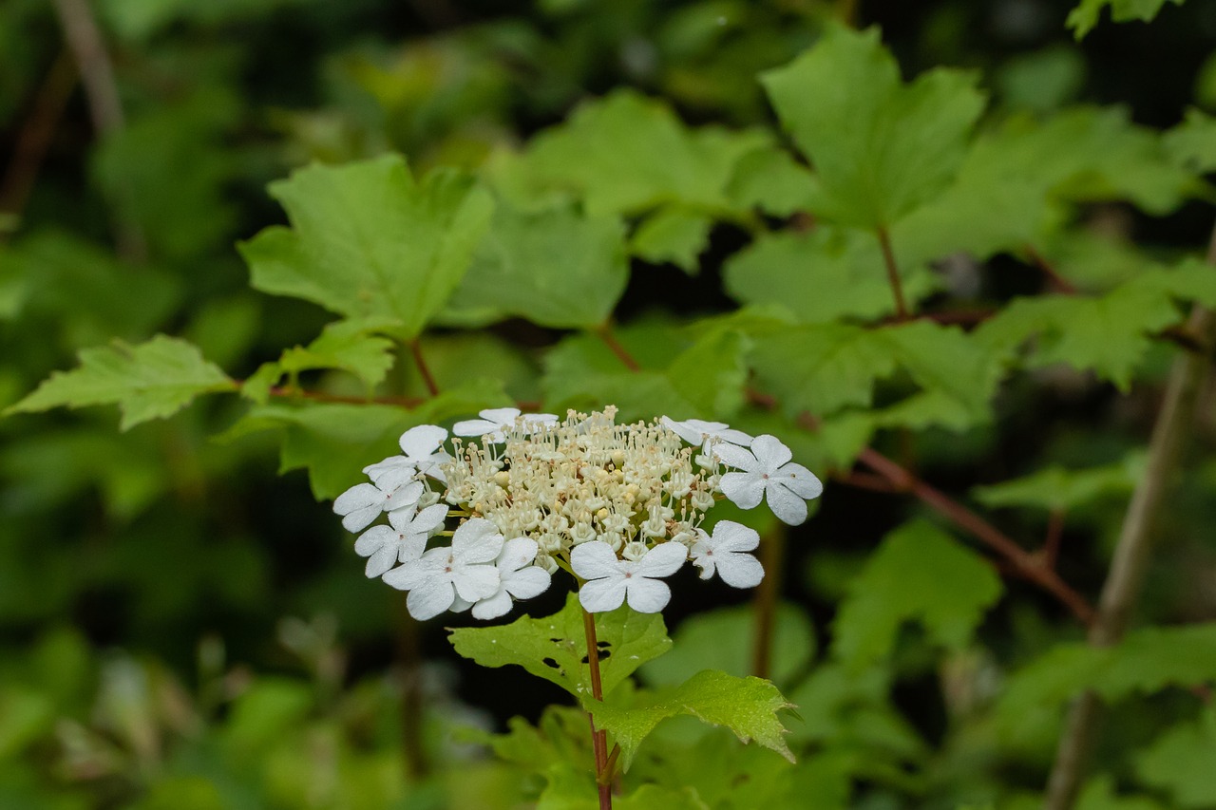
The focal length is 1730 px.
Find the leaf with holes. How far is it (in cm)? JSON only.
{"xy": [568, 645], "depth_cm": 29.2}
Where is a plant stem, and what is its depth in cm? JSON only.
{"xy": [981, 533], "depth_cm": 43.0}
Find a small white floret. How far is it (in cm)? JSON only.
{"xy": [625, 576], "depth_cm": 27.1}
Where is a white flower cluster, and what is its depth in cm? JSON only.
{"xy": [567, 509], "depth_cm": 28.2}
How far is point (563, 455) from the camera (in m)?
0.288
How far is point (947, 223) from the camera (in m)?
0.396
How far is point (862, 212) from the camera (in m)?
0.363
